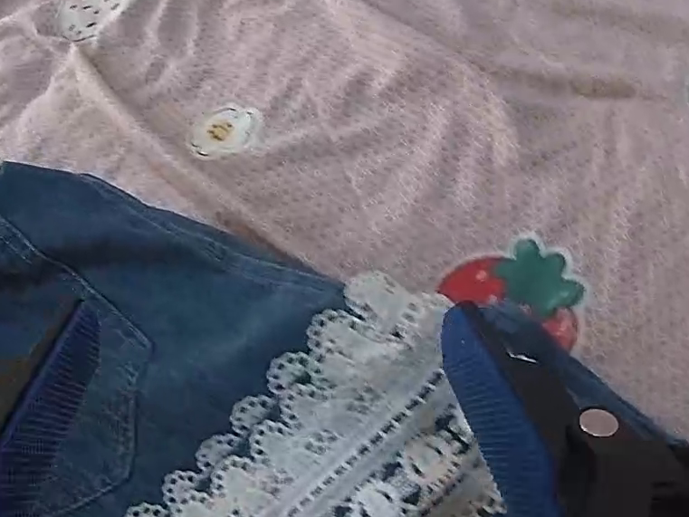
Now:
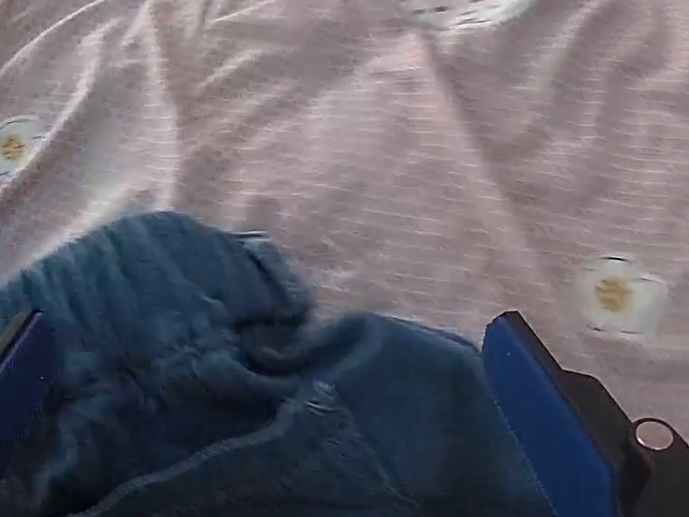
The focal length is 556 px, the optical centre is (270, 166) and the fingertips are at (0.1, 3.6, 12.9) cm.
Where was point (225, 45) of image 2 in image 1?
out of view
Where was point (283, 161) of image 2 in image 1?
[5, 145]
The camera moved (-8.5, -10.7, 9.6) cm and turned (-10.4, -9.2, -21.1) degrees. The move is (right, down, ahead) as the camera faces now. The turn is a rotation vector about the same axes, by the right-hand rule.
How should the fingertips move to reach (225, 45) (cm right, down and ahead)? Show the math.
In image 1: out of view, so can't triangulate
Depth ≈ 23.3 cm
Right of the camera = (x - centre x) × depth / focal length = (225 - 270) × 23.3 / 556 = -1.9 cm
Down from the camera = (y - centre y) × depth / focal length = (45 - 166) × 23.3 / 556 = -5.1 cm
From the fingertips = (right, down, depth) - fingertips = (-1.9, -5.1, 23.3) - (0.1, 3.6, 12.9) = (-2.0, -8.7, 10.4) cm
If I closed now, would that point be between the fingertips? no
